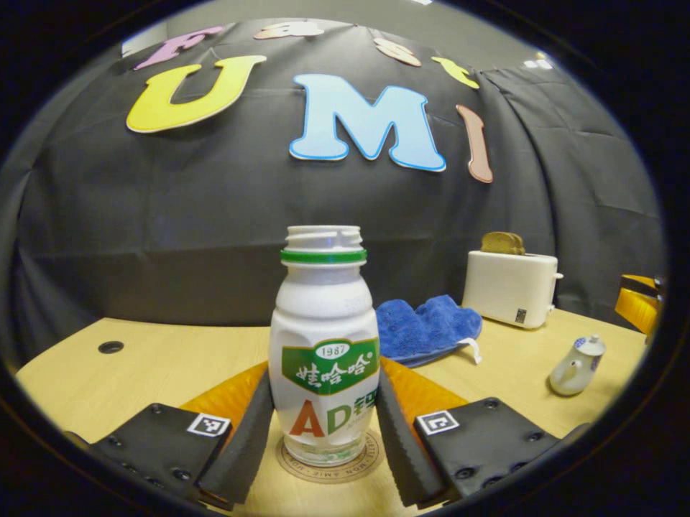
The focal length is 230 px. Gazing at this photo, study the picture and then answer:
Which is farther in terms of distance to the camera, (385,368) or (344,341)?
(385,368)

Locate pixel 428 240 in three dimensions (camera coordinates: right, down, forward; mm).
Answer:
(202, -48, 525)

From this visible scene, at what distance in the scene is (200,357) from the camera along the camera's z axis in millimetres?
277

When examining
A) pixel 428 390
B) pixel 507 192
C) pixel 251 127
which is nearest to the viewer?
pixel 428 390

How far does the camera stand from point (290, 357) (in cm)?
8.9

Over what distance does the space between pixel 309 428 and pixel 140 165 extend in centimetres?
60.0

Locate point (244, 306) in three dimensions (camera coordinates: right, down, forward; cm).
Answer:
(-20.4, 11.1, 42.6)

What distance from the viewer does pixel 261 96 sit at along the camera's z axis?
0.378 meters

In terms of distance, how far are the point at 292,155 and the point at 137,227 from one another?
381 mm

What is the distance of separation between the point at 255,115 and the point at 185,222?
0.304 m

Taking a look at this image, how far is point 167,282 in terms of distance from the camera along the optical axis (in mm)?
374

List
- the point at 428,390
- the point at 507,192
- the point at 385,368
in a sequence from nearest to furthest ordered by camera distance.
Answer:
the point at 428,390 < the point at 385,368 < the point at 507,192

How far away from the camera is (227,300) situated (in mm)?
416

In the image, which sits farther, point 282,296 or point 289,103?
point 289,103

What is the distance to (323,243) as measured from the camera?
0.093 meters

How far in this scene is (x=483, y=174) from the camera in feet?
1.880

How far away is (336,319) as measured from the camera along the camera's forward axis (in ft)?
0.297

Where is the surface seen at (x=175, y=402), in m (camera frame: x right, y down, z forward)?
(-0.191, 0.193, 0.159)

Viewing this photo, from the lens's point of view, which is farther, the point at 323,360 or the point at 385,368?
the point at 385,368

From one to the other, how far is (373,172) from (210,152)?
0.351 m

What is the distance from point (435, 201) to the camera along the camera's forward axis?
52.0 cm

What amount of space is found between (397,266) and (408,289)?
0.231 feet

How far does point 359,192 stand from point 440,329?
1.110 feet
